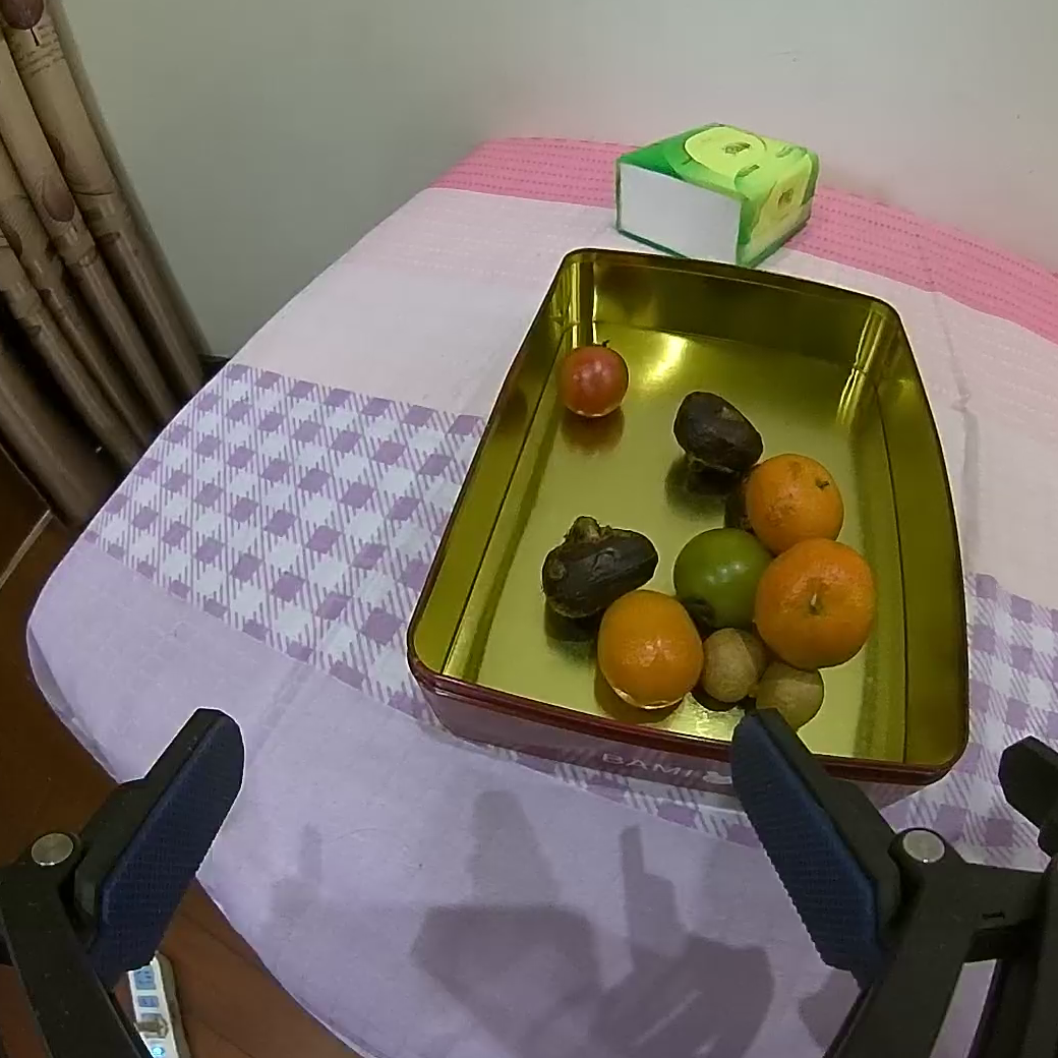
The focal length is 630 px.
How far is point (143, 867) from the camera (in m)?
0.067
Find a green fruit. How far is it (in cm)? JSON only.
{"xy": [719, 566], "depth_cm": 20.2}
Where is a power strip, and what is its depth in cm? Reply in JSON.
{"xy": [154, 1002], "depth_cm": 53.8}
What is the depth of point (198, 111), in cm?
63.1
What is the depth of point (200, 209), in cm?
78.7
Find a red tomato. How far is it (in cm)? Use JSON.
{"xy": [594, 372], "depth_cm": 26.8}
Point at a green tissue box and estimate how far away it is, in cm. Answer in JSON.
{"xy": [707, 193], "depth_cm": 32.0}
